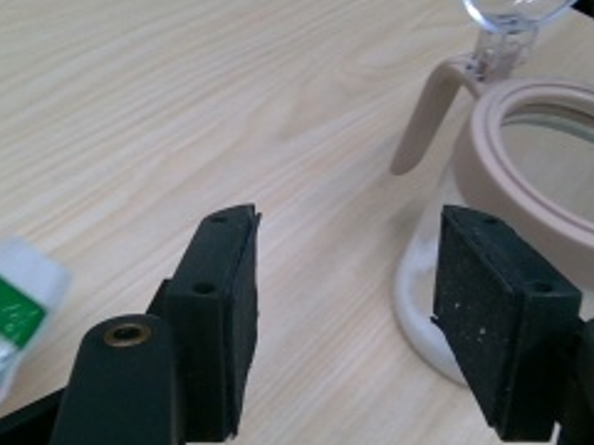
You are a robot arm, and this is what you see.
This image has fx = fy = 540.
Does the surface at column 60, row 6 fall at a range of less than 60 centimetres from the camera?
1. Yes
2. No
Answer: 1.
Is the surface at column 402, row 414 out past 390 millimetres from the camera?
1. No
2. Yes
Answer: 1.
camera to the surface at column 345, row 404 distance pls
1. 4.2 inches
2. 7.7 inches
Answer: 2.
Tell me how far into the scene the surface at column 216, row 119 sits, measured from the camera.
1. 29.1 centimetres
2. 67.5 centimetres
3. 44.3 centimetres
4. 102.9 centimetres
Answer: 1.
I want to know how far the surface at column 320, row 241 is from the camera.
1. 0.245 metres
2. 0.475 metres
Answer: 1.
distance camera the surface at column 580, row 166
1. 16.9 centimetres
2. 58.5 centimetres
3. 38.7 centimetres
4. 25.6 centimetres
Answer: 1.
